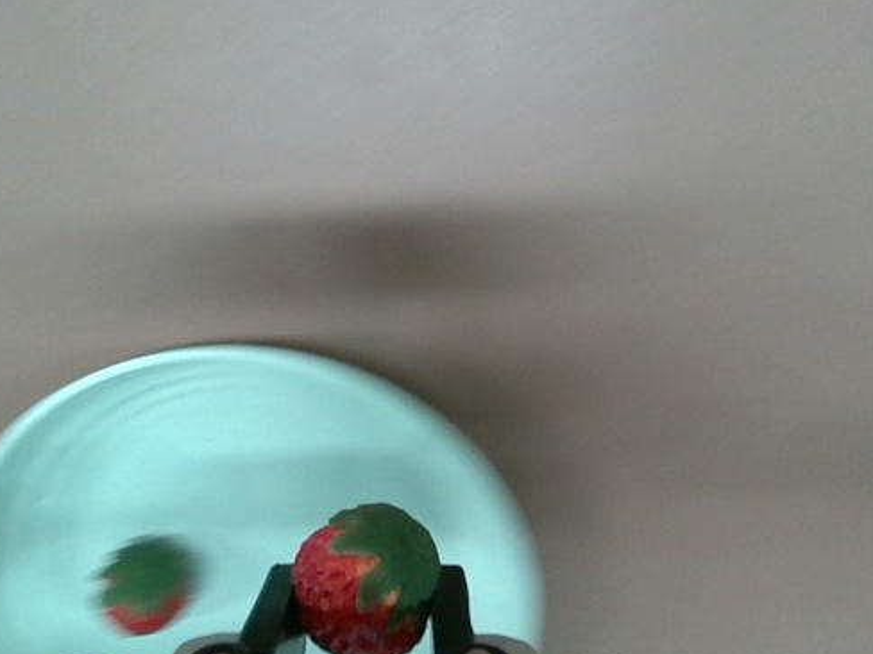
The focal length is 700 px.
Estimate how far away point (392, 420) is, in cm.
23.1
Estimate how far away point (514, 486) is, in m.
0.25
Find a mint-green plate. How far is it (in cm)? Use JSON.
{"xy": [220, 447], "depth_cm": 23.8}
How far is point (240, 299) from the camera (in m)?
0.23
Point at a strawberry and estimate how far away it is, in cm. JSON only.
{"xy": [364, 572], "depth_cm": 13.7}
